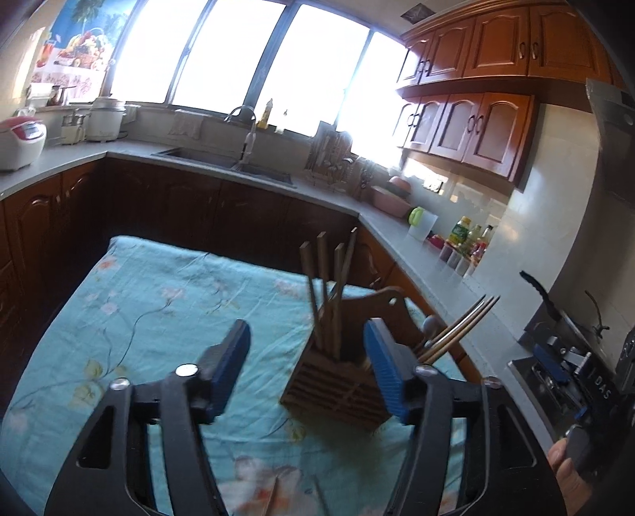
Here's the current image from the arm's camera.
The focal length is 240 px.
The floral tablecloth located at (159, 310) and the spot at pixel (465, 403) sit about 39.9 centimeters from each other.
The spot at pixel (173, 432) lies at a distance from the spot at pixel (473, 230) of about 135.5 centimeters.
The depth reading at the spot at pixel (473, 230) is 104.2 centimeters.
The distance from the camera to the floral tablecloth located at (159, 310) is 33.5 centimeters.
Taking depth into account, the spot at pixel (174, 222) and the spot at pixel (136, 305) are 94.8 centimeters apart.
